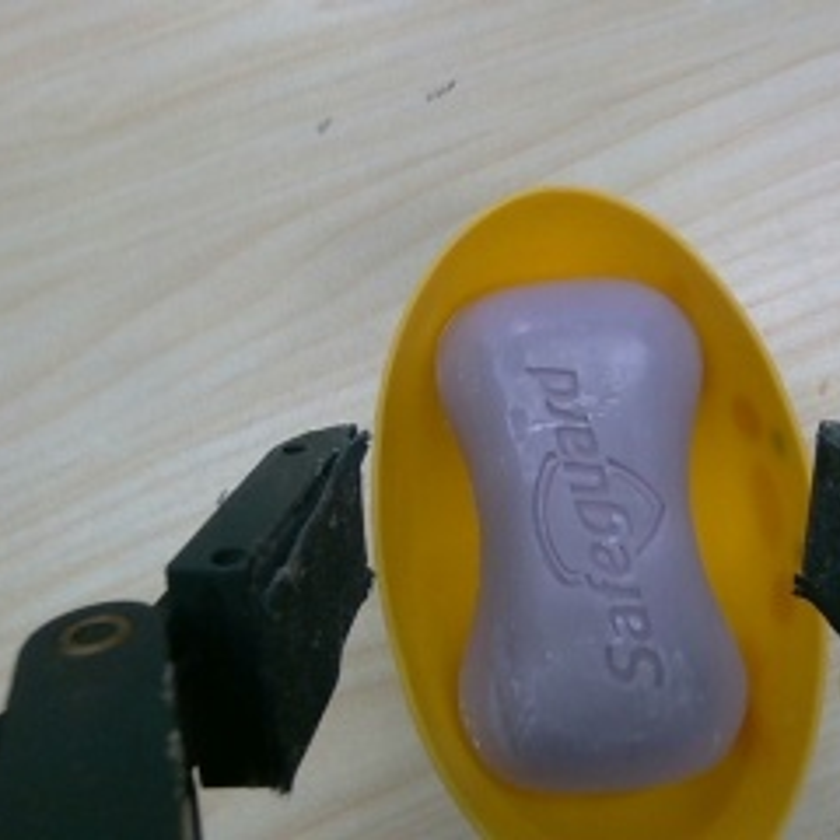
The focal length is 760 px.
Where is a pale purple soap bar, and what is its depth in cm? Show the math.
Position in the image: (603, 673)
Endpoints: (574, 280), (609, 790)
Apparent size = sqrt((609 - 574)^2 + (790 - 280)^2) = 511 px
Real size: about 8.7 cm
Distance from the camera = focal length * real size / apparent size = 760 * 8.7 / 511 = 12.9 cm
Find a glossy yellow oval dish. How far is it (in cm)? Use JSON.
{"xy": [712, 803], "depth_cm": 13.3}
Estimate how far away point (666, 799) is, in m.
0.134
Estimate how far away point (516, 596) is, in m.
0.126
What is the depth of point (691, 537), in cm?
13.0
